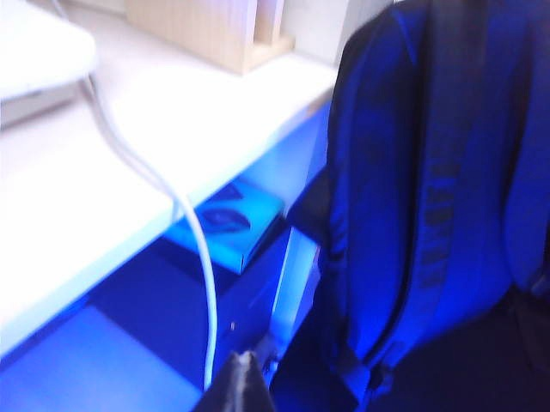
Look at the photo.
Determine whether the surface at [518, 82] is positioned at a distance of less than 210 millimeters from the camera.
no
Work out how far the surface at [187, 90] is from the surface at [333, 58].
217 millimeters
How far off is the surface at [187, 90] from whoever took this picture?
416 millimeters
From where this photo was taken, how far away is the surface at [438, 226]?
401 millimeters
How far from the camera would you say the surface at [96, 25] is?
487 millimeters
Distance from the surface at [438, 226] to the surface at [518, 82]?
169 millimeters
